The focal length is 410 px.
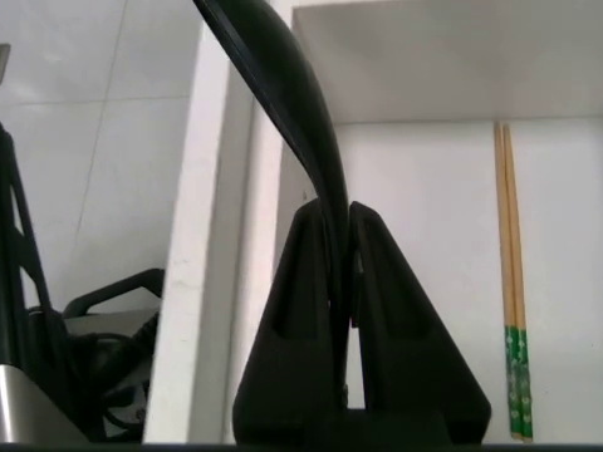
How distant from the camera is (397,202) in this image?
336 millimetres

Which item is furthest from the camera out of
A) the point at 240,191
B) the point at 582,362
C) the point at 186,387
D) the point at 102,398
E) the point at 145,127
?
the point at 145,127

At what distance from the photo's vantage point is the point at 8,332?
11.30 inches

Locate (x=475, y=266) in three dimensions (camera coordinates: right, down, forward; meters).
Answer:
(0.133, 0.032, 0.313)

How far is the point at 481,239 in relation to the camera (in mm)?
318

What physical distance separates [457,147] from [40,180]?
927 millimetres

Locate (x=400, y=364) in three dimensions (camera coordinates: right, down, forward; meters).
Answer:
(0.018, 0.025, 0.073)

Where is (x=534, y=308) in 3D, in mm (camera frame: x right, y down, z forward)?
(170, 60, 297)

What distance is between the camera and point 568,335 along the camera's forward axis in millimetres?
288

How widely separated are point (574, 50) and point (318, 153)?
261 mm

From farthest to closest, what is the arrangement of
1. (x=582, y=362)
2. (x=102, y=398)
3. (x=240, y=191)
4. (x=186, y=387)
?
(x=102, y=398)
(x=582, y=362)
(x=240, y=191)
(x=186, y=387)

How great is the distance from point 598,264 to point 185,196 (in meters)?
0.296

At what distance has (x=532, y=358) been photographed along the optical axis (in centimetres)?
28.8

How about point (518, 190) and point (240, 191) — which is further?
point (518, 190)

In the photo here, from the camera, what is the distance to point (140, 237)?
2.709 feet

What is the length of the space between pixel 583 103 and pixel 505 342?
0.194 meters

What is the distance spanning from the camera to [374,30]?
0.853 feet

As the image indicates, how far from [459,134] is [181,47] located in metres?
0.788

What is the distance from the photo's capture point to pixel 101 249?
84.0cm

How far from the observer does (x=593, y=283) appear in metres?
0.294

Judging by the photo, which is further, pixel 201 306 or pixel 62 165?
pixel 62 165

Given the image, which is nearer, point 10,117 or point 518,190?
point 518,190

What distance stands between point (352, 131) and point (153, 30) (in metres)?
0.820
